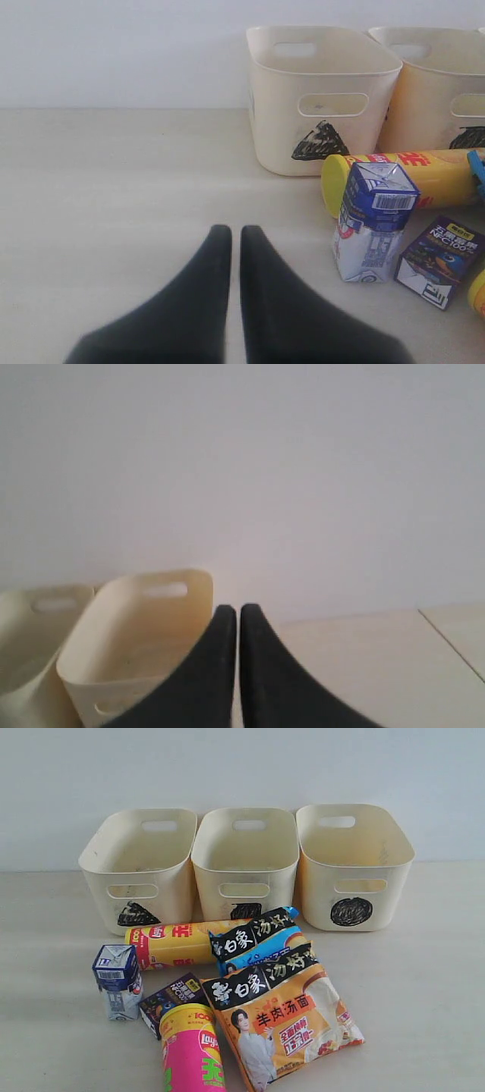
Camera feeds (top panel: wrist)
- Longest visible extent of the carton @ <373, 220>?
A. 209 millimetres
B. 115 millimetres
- B
